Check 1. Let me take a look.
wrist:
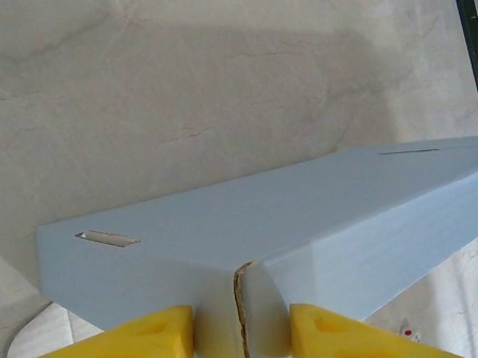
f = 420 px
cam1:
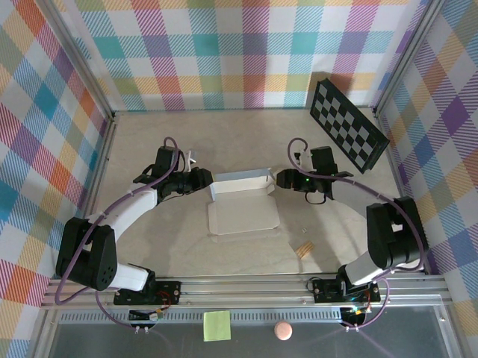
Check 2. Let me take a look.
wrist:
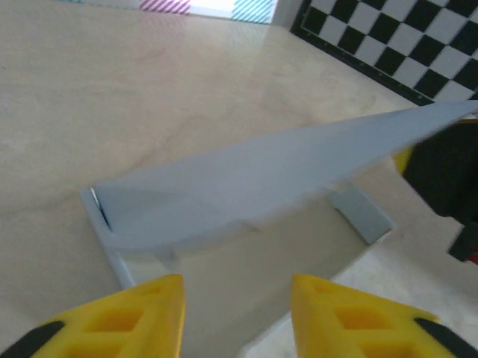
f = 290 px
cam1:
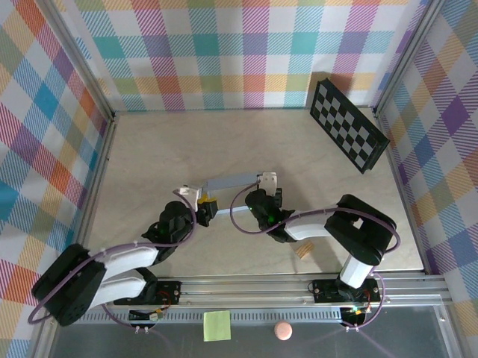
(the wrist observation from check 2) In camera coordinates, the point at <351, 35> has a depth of 53 cm.
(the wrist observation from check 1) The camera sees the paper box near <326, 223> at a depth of 12 cm.
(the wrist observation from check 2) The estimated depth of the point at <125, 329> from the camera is 7 cm.
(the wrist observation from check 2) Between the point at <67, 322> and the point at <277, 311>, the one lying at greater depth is the point at <277, 311>.
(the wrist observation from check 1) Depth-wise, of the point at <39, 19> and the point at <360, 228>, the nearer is the point at <360, 228>.
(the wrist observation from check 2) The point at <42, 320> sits 16 cm from the camera.
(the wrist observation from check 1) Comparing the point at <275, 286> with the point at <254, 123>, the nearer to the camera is the point at <275, 286>.
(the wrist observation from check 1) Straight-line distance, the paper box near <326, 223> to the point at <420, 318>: 36 cm.
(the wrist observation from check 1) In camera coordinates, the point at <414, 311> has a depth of 41 cm.
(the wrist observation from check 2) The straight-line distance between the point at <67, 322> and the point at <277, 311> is 16 cm.
